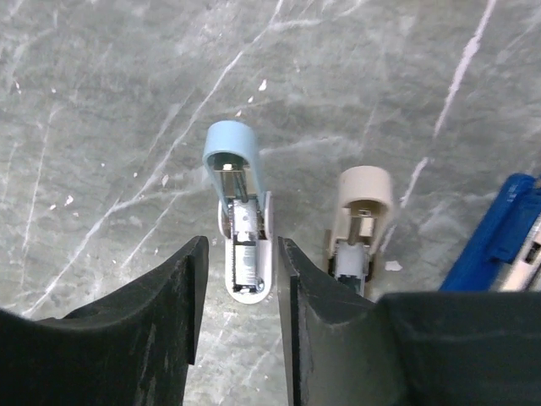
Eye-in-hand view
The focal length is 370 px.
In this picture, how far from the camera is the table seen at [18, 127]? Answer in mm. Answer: Depth: 235 mm.
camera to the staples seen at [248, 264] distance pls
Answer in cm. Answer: I'd estimate 20.6 cm.
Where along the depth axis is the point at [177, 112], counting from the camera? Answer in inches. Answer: Around 8.8 in.
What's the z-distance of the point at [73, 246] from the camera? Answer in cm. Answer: 23.4 cm or so.
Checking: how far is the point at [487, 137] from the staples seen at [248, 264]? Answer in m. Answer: It's about 0.149 m.
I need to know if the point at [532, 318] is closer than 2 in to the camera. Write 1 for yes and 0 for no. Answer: 1
